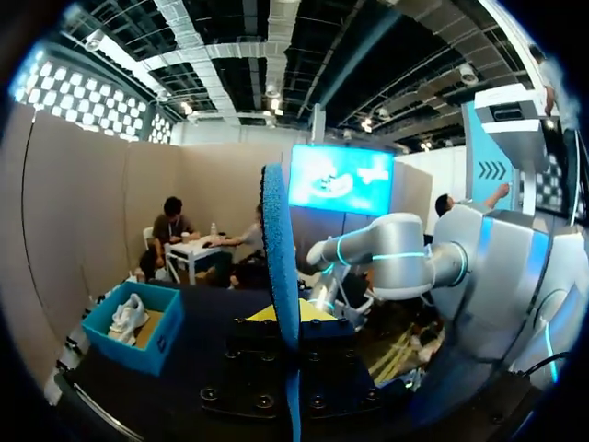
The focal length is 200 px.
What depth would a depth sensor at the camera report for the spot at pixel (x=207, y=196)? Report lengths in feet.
Around 7.5 ft.

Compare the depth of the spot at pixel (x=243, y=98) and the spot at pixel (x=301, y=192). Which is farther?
My answer is the spot at pixel (x=243, y=98).

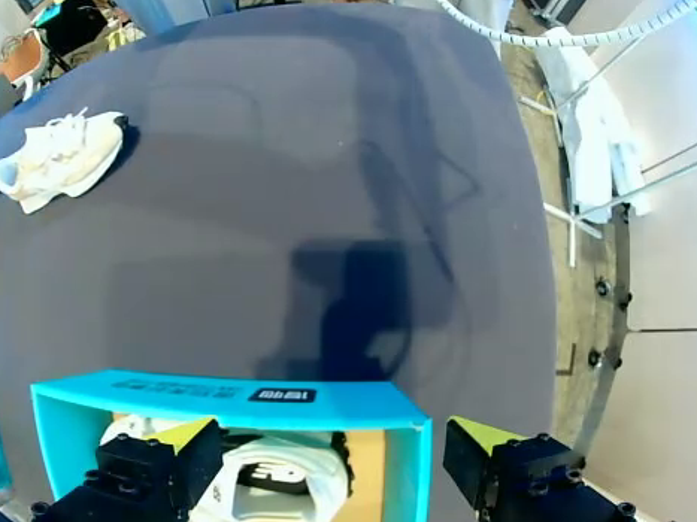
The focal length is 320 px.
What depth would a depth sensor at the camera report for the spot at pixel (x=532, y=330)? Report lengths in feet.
Around 1.1 ft.

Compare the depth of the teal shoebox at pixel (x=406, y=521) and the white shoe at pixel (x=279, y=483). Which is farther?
My answer is the white shoe.

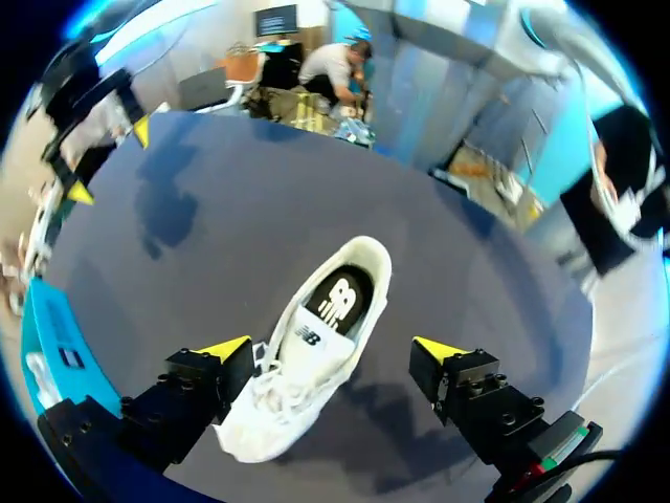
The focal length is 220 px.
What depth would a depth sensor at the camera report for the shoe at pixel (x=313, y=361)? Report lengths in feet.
Around 0.5 ft.

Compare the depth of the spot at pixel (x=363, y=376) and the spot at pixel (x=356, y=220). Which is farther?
My answer is the spot at pixel (x=356, y=220).

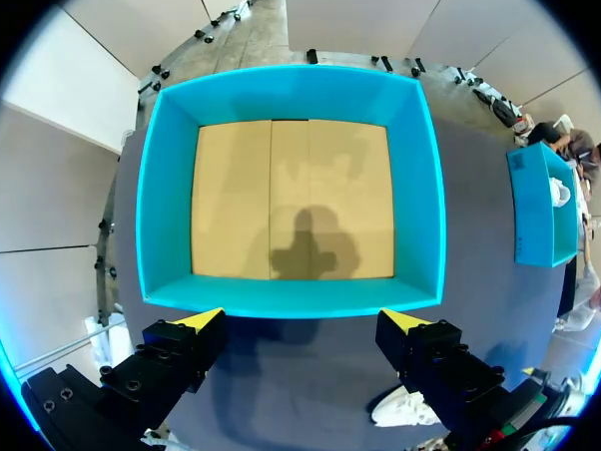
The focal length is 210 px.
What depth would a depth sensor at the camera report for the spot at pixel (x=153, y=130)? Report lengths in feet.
Around 0.7 ft.

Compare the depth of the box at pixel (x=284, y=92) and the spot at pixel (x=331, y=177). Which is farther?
My answer is the spot at pixel (x=331, y=177).

